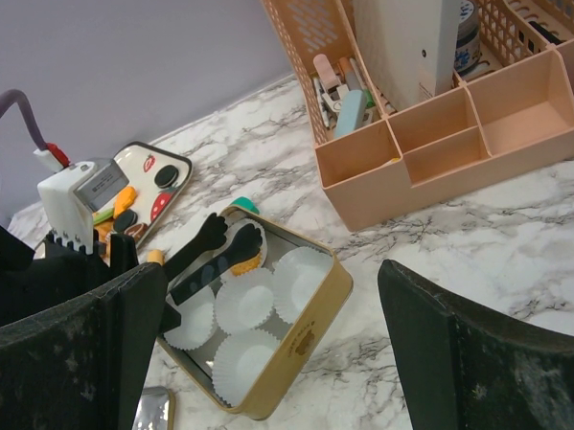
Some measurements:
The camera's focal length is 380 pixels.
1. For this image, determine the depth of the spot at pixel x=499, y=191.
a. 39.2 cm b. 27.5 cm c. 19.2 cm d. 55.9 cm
a.
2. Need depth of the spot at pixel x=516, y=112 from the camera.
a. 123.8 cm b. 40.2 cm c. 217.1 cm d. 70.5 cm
b.
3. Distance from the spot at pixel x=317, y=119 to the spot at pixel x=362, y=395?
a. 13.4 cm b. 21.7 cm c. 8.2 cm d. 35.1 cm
d.
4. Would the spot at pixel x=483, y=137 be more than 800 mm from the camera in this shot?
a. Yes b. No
b.
